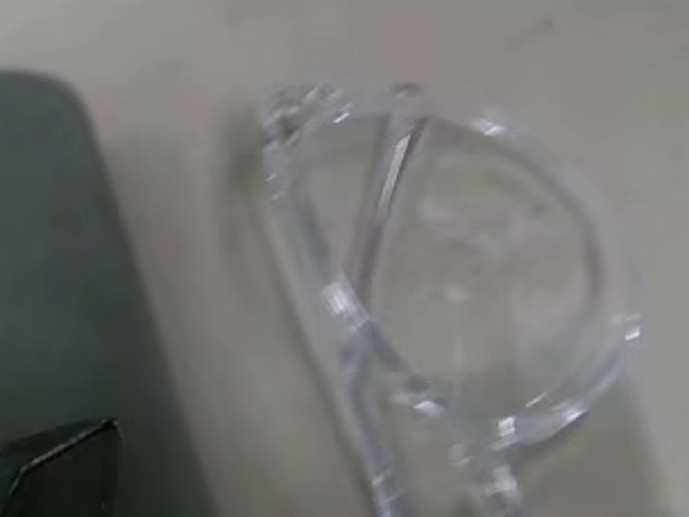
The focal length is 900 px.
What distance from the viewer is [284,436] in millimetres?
123

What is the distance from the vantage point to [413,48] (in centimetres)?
13.5

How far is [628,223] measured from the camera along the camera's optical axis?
0.123 meters

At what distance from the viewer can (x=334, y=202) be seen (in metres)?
0.131

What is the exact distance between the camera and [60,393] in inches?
4.06

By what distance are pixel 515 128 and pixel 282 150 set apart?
0.112 feet

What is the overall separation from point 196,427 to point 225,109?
1.90 inches

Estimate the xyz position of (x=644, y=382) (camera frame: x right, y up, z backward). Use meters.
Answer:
(0.040, -0.016, -0.117)

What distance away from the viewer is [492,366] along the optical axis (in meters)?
0.121

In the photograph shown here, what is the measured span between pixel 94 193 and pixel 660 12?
0.083 metres

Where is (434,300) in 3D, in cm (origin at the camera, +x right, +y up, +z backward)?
(1.2, -0.6, -12.5)

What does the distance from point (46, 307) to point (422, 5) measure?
0.234 feet

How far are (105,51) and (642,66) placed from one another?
8.1 cm

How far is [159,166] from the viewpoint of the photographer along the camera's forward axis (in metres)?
0.136

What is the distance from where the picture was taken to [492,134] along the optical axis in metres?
0.130

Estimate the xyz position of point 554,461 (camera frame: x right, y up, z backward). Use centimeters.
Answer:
(2.8, -2.7, -11.7)

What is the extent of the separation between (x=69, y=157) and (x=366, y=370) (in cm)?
4.8

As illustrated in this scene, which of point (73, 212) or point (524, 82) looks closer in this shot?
point (73, 212)

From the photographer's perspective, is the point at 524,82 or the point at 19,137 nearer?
the point at 19,137

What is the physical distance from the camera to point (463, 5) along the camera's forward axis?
0.136 meters
